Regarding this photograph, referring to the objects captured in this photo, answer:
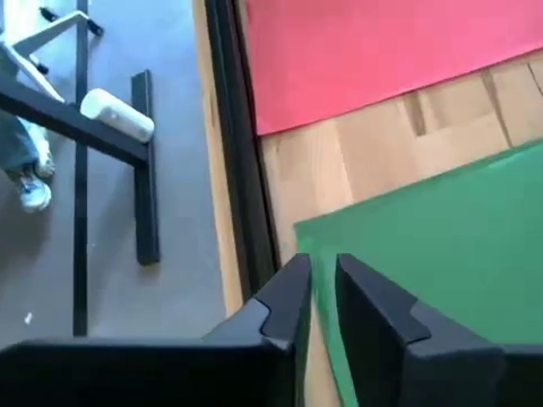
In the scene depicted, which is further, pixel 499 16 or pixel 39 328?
pixel 39 328

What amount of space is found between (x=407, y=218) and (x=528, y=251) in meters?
0.059

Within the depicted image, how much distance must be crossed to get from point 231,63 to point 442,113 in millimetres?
150

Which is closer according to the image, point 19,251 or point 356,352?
point 356,352

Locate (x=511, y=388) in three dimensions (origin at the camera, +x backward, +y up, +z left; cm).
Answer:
(-3.4, -1.8, -2.4)

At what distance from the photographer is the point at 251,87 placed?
0.881ft

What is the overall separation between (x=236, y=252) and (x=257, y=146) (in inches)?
2.99

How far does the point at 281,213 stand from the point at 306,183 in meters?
0.024

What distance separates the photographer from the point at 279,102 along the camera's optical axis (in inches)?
9.96

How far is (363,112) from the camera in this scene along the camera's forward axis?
226 mm

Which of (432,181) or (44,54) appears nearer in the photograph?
(432,181)

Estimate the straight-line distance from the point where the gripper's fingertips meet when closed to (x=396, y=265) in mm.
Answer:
101

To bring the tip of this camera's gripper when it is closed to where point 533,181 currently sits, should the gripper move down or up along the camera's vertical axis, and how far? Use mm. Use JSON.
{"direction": "up", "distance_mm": 31}

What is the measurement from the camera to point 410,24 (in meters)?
0.228

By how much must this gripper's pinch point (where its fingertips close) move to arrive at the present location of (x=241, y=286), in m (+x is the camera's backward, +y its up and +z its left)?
(-0.106, -0.028, 0.034)

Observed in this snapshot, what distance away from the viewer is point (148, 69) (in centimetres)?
121.1

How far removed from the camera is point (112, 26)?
1341 millimetres

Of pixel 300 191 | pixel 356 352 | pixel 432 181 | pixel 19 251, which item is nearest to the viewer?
pixel 356 352

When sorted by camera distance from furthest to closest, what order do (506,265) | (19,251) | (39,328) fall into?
(19,251) → (39,328) → (506,265)

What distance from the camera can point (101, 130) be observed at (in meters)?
0.974

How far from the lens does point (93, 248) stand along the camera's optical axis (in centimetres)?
113.7

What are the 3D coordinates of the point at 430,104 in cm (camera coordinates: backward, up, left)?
(-21.0, 5.8, -9.3)

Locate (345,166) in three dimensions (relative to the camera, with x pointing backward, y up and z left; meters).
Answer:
(-0.222, 0.022, -0.045)

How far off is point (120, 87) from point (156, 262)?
2.032 feet

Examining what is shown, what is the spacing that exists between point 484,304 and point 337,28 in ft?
0.644

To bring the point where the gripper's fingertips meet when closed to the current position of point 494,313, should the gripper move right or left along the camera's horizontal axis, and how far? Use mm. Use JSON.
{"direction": "right", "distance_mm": 91}

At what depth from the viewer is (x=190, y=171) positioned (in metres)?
1.049
